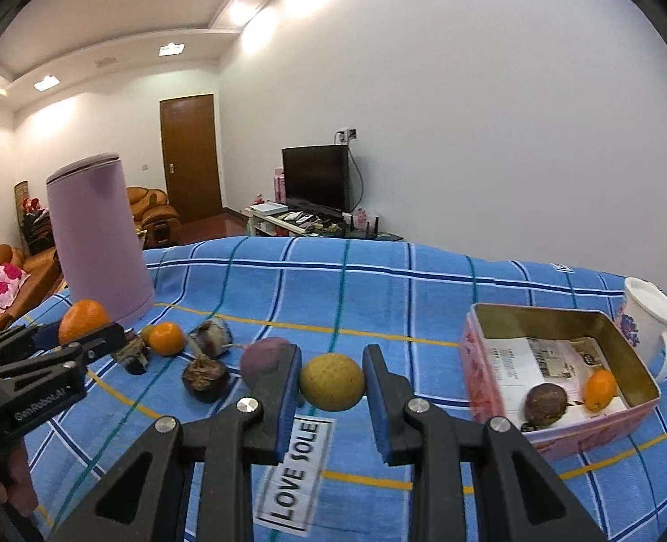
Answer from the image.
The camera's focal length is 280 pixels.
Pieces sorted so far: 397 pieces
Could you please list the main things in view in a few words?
Gripper, fruits, tin, tumbler, mug, cloth, television, door, sofas
distance the yellow-green round fruit at [332, 382] and the dark round fruit at [546, 405]
About 180 mm.
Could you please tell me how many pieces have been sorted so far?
So far, 397 pieces have been sorted.
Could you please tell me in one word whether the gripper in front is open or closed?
Open
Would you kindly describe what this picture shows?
A black gripper is over a table with a blue checked cloth, where assorted fruits, a lilac tumbler, a rectangular tin and a mug sit, with a living room behind.
